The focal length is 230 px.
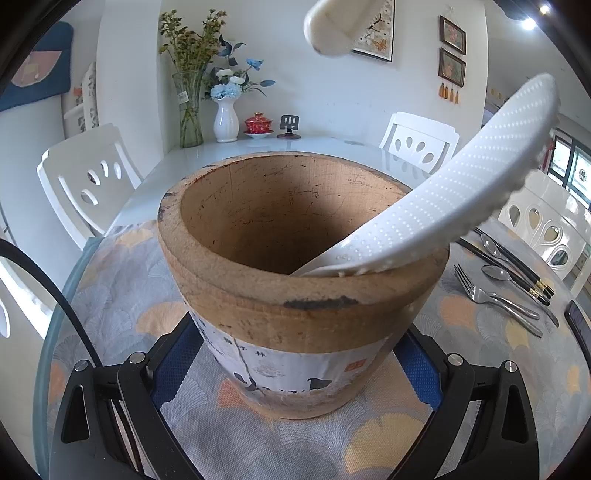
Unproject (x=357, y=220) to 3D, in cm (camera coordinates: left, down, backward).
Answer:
(-3.1, -1.3, -10.6)

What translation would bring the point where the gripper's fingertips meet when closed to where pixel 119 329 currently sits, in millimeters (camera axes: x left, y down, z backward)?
(147, 35, -10)

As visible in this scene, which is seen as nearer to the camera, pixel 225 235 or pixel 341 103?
pixel 225 235

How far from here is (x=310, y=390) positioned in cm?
6.4

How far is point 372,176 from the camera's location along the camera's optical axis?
3.71 inches

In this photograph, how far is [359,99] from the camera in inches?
33.33

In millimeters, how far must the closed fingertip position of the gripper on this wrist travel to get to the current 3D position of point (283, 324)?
94

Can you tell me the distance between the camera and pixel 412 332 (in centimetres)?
8.1

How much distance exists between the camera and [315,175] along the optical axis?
10.5cm

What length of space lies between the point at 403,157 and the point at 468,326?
0.781 metres

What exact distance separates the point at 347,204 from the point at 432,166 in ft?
2.407

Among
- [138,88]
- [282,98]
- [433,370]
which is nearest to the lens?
[433,370]

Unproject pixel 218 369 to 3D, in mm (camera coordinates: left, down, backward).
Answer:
(50, 82, -131)

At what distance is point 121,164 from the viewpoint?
483mm

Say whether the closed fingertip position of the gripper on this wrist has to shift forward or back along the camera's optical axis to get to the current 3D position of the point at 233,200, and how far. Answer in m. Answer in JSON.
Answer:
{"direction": "back", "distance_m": 0.034}

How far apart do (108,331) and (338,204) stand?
20.6 centimetres

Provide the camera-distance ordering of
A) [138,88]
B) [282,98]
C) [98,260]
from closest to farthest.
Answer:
[98,260]
[138,88]
[282,98]

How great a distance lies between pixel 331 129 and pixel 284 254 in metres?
0.963

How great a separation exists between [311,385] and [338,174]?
0.292ft

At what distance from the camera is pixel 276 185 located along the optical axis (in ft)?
0.345

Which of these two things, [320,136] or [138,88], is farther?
[320,136]

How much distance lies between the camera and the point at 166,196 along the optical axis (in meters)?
0.065

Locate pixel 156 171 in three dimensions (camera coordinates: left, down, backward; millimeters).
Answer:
(362, -200, -495)

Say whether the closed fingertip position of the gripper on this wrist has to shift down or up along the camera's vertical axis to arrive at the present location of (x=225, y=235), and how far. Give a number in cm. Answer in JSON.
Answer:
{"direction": "up", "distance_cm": 4.0}

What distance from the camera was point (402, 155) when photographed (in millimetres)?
760

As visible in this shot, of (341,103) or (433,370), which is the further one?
(341,103)

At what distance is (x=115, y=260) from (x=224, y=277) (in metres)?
0.252
